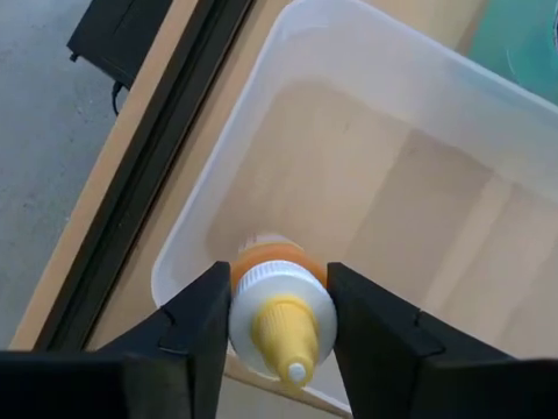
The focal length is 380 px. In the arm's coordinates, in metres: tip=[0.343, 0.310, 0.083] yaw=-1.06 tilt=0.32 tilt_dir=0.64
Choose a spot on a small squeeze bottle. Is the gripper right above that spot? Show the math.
Small squeeze bottle: at (281, 322)
Where the gripper would land: (276, 278)
Offset right in the image ≈ 0.000 m
Offset up in the image ≈ -0.004 m
Image right, in the arm's axes = (cos(yaw), sin(yaw)) = (cos(-1.06), sin(-1.06)) = (0.489, -0.872)
Image up, in the arm's axes = (-sin(yaw), cos(yaw)) = (0.872, 0.489)
Move = offset right · image right + offset up · image up = 0.000 · (0.489, -0.872) + (-0.004) · (0.872, 0.489) = (-0.003, -0.002) m
New position = tip + move = (0.343, 0.310) + (-0.003, -0.002) = (0.340, 0.308) m
Length of the move = √((-0.003)² + (-0.002)²) = 0.004 m
Lined up (within 0.02 m)? 0.004 < 0.02, so yes
